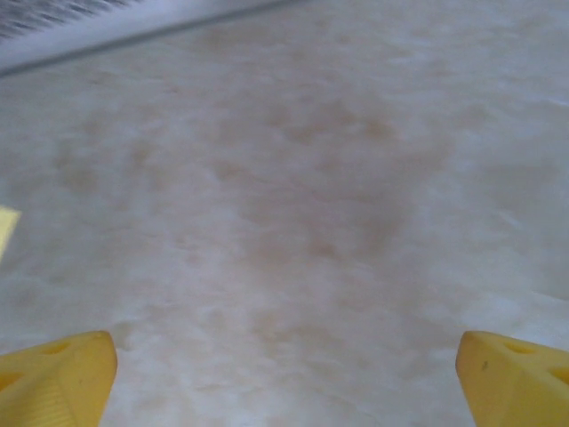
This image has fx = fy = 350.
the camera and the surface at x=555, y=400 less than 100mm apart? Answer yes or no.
Yes
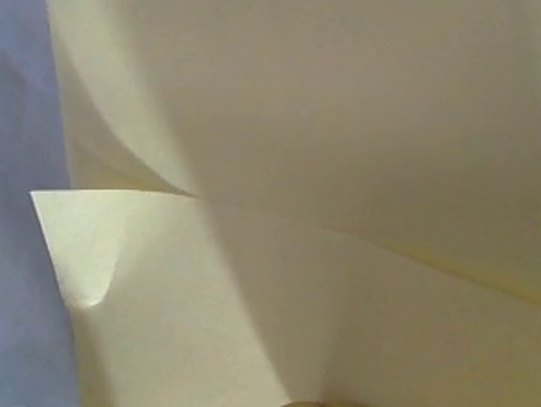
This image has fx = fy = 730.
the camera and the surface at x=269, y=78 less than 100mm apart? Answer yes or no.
Yes
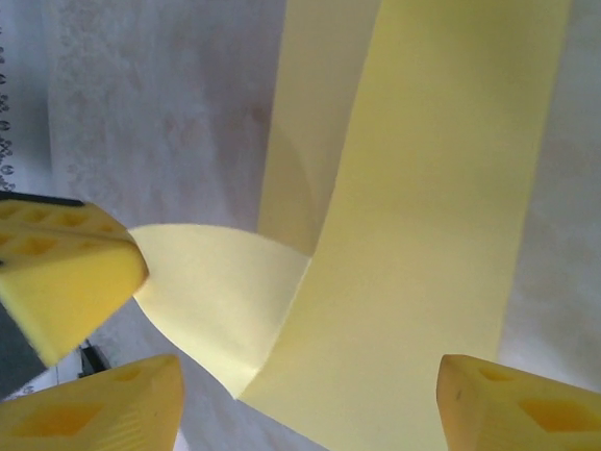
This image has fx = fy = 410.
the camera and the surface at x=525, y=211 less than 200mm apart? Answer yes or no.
Yes
